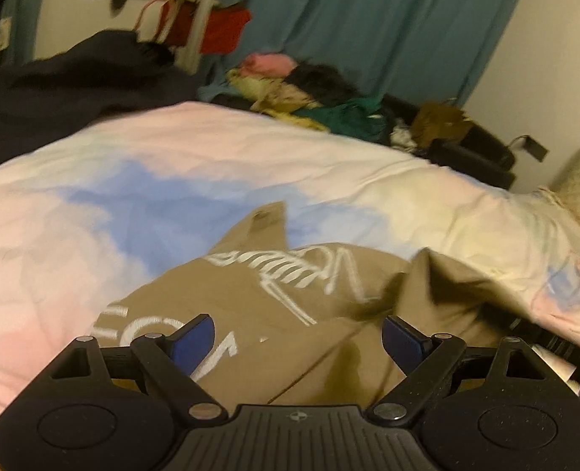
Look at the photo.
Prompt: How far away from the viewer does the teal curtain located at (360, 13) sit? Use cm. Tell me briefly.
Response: The depth of the teal curtain located at (360, 13) is 131.3 cm.

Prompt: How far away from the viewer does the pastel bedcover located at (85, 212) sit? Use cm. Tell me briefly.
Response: The depth of the pastel bedcover located at (85, 212) is 26.8 cm.

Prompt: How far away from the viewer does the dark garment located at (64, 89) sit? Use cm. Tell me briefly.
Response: The depth of the dark garment located at (64, 89) is 33.1 cm.

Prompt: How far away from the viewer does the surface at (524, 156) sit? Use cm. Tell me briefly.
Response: The depth of the surface at (524, 156) is 141.7 cm.

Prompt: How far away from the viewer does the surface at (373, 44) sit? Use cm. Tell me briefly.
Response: The depth of the surface at (373, 44) is 144.8 cm.

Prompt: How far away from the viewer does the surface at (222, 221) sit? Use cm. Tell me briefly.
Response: The depth of the surface at (222, 221) is 32.5 cm.

